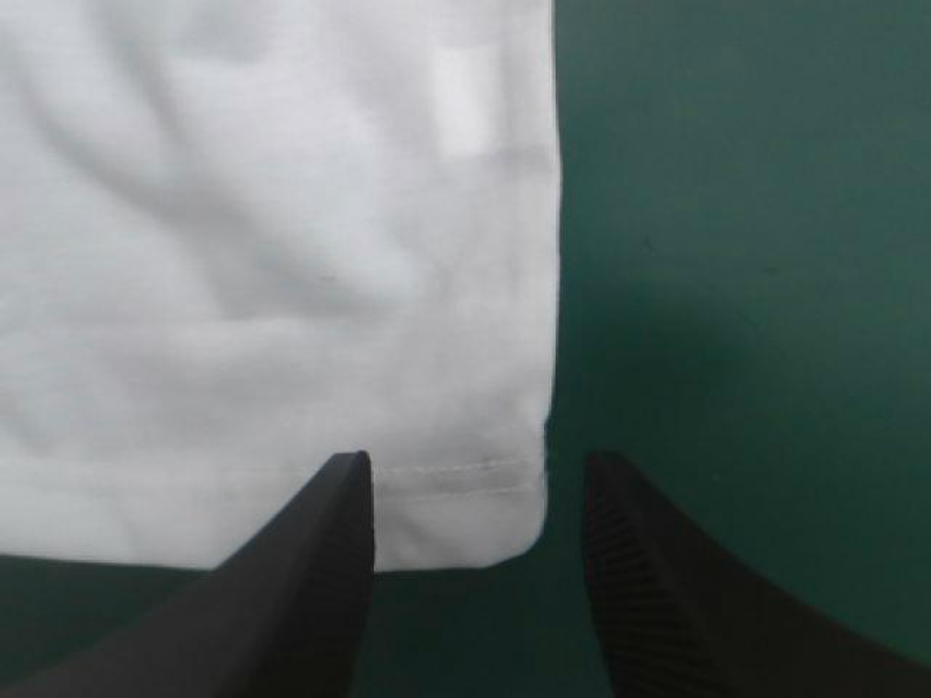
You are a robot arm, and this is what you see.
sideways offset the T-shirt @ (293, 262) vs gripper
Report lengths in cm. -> left by 3.5 cm
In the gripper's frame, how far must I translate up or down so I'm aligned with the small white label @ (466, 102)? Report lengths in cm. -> up by 6.3 cm
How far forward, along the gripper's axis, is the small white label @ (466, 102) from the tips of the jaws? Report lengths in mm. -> around 41 mm
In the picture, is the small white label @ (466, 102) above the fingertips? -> yes
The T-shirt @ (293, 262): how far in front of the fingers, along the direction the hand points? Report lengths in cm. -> around 3.4 cm
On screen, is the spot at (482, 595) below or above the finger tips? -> below
